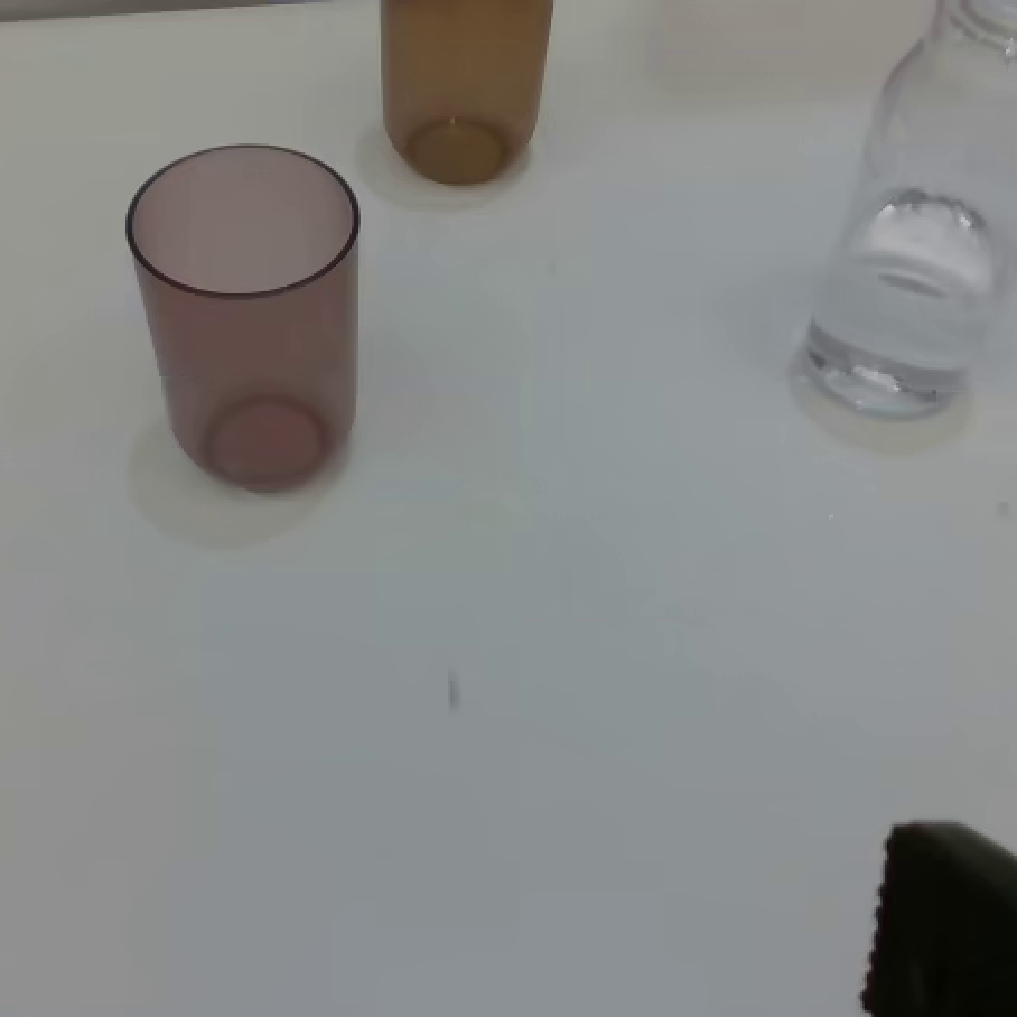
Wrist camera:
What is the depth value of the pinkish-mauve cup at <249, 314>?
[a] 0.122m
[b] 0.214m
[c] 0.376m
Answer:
[c]
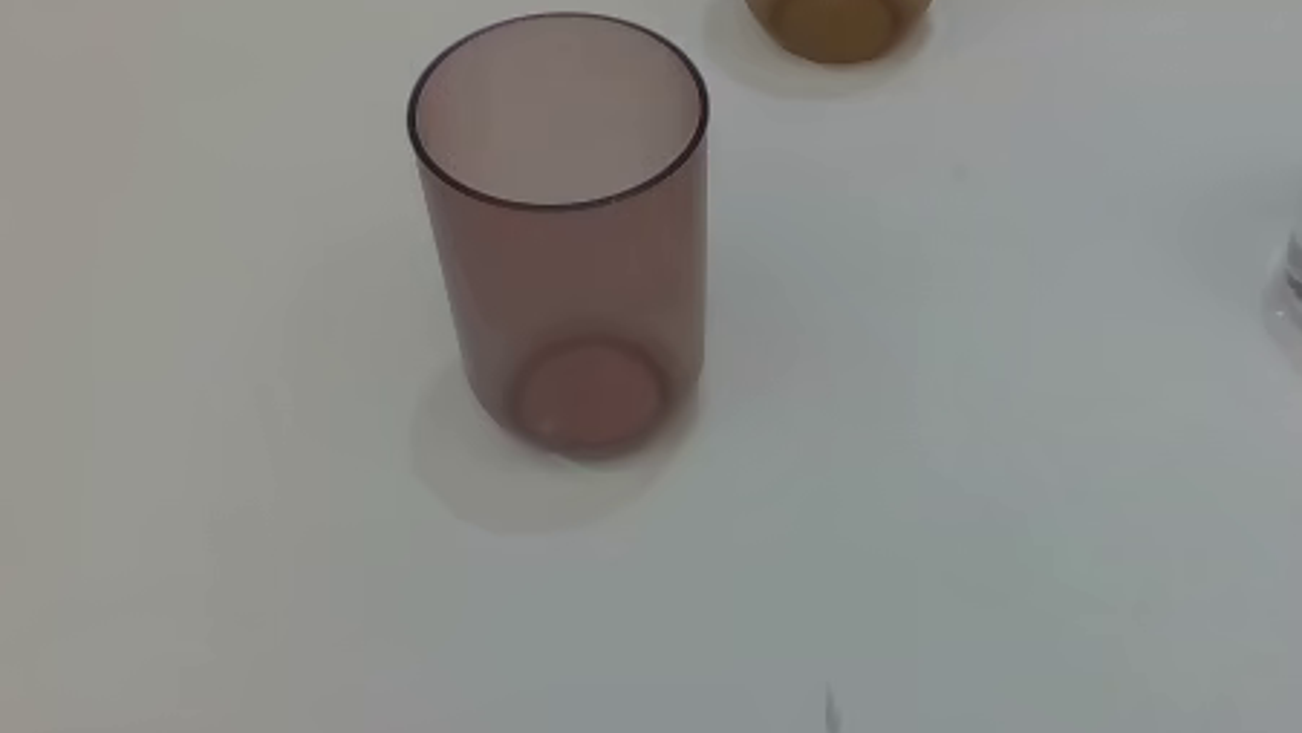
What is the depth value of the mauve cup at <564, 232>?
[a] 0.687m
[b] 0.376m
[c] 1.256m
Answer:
[b]
